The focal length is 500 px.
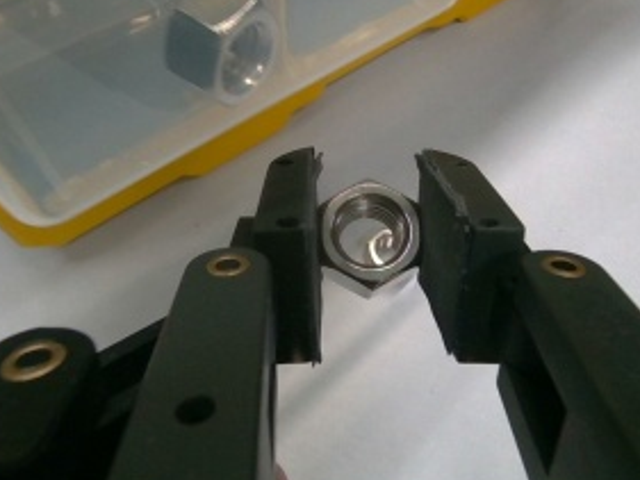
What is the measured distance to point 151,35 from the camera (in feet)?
0.576

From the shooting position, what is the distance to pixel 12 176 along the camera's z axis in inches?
6.84

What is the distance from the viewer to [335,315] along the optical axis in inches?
8.15

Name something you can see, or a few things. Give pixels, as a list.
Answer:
- steel hex nut [372,235]
- pulled-out clear drawer [71,135]

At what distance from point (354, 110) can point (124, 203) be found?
0.410 feet

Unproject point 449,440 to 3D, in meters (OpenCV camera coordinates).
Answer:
(0.049, 0.076, 0.185)

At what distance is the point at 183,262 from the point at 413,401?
11.3 centimetres

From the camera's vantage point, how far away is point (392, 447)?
18.3 centimetres

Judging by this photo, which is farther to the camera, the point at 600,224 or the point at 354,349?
the point at 600,224

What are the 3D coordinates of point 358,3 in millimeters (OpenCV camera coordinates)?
(19, -118, 244)

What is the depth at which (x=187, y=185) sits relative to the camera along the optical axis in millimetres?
239

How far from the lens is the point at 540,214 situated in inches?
9.16

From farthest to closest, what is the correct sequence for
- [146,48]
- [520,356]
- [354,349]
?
[354,349], [146,48], [520,356]

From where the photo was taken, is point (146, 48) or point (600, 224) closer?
point (146, 48)

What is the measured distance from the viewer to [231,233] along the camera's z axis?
0.744ft

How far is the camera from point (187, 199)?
23.5cm
